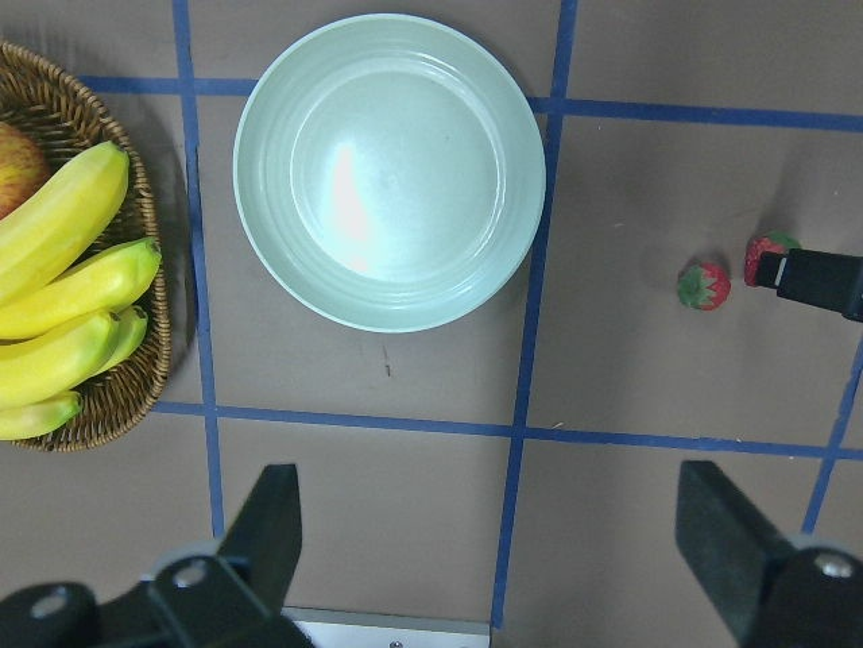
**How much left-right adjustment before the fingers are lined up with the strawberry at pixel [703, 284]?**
151 mm to the right

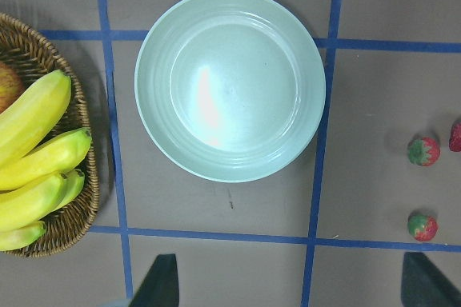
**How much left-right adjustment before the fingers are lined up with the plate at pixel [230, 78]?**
52 mm to the left

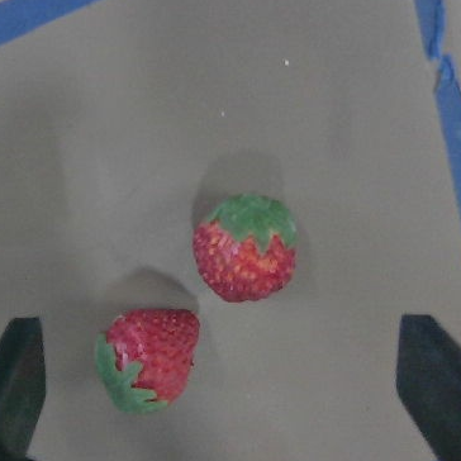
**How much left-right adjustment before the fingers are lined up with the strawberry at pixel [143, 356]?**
22 mm to the left

